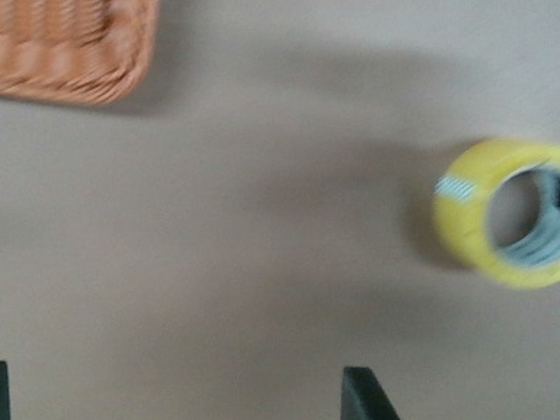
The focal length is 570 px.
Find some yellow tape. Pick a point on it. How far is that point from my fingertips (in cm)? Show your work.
Where the fingertips would meet: pixel (176, 396), depth ≈ 16.4 cm
Yellow tape: pixel (554, 250), depth ≈ 44.1 cm
Ahead = object depth − fingertip depth = 44.1 − 16.4 = 27.7 cm
Right of the fingertips ≈ 28.0 cm
Down from the fingertips ≈ -0.9 cm
Distance = √(ahead² + right² + down²) = √(27.7² + 28.0² + (-0.9)²) = 39.4 cm
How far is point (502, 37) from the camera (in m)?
0.440
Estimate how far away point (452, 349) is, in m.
0.485
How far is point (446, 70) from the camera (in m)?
0.442
